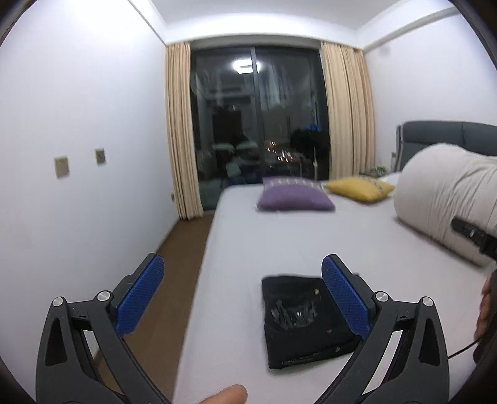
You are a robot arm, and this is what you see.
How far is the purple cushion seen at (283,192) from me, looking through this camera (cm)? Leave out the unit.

101.4

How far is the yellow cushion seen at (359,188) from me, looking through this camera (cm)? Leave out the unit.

106.3

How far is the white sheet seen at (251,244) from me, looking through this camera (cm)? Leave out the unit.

69.2

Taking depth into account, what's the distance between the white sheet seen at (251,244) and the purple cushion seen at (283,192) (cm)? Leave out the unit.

42.4

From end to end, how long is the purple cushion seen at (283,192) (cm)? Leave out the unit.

35.8

